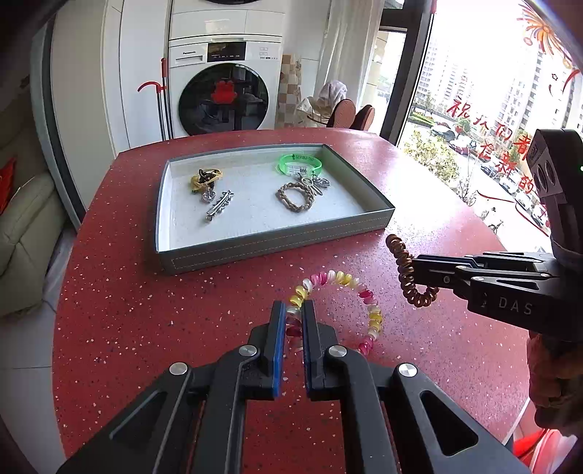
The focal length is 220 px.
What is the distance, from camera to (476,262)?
13.2 cm

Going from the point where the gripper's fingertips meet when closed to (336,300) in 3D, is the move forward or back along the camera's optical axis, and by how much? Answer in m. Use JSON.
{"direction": "forward", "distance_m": 0.086}

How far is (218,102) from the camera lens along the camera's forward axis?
95.4cm

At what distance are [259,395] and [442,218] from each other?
0.421 meters

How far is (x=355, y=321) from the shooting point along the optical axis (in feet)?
0.666

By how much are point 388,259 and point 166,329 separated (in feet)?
0.845

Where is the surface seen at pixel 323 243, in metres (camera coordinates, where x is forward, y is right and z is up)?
(0.267, 0.035, 0.007)

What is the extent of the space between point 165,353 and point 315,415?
135mm

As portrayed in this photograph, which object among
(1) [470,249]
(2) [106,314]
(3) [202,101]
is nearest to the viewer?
(2) [106,314]

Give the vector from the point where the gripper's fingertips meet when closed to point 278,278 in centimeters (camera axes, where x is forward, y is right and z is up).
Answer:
(9.6, -1.5, 0.6)

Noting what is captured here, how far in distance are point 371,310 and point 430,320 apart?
12.2cm

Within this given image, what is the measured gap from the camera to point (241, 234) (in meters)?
0.256

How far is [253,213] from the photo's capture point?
28.3 cm

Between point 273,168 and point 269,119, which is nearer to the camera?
point 273,168

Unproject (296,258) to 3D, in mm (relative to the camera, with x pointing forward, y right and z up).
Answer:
(247, 3, -10)

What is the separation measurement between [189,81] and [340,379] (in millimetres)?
1265

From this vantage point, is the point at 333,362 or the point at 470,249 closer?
the point at 333,362

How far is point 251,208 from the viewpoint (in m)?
0.288

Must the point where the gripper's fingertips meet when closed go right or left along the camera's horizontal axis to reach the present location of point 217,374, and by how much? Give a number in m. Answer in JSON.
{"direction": "left", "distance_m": 0.025}

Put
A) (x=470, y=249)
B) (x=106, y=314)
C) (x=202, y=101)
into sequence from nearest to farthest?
1. (x=106, y=314)
2. (x=470, y=249)
3. (x=202, y=101)

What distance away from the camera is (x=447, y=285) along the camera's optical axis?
0.402 ft

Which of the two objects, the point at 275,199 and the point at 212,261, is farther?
the point at 275,199

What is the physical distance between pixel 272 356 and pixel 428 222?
0.362m

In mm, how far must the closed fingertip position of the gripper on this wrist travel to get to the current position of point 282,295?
85

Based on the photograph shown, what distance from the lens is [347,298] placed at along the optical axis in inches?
8.66

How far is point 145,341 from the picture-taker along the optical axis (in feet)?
0.524

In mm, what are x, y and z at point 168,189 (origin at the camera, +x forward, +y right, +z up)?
(289, -187, 90)
